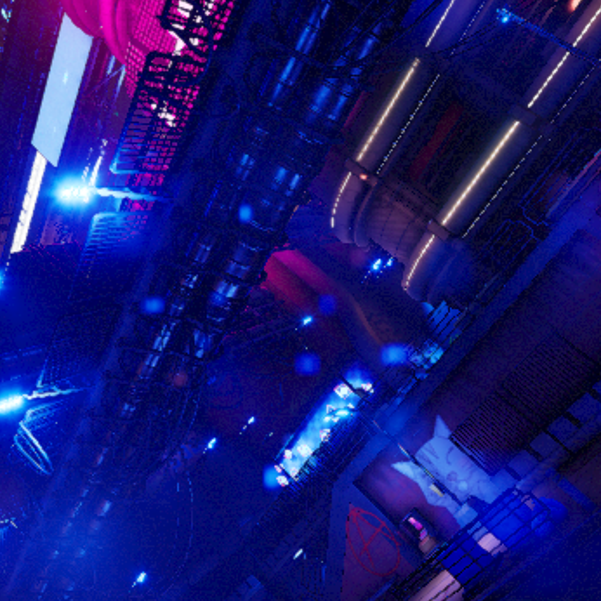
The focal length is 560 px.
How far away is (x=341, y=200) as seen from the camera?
85.1 feet

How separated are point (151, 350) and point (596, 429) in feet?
44.6

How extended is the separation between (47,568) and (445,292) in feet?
73.4

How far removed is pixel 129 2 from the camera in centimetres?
3123

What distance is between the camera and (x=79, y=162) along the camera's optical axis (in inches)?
1874

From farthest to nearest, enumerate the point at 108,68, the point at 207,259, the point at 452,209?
the point at 108,68 → the point at 452,209 → the point at 207,259

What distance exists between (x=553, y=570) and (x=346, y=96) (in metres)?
11.9

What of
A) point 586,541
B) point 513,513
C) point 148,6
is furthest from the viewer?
point 148,6

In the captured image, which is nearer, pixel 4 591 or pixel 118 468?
pixel 118 468

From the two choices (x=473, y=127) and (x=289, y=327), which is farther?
(x=289, y=327)

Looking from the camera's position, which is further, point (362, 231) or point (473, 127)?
point (362, 231)

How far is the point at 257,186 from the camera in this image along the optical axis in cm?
1565

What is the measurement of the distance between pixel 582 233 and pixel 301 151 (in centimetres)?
828

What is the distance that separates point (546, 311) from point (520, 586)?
26.9 feet

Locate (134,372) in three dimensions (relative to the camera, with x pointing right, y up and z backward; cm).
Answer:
(-580, -253, -1879)

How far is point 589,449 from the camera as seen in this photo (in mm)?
15871

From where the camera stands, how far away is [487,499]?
19138mm

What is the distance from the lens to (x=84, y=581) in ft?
84.1

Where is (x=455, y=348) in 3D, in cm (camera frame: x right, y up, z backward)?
(501, -161, -1858)

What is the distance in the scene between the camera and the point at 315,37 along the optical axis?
44.8 ft

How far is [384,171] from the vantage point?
2475 centimetres

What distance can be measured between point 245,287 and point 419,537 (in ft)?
36.7

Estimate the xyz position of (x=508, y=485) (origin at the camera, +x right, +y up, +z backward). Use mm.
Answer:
(6570, -5962, -18105)
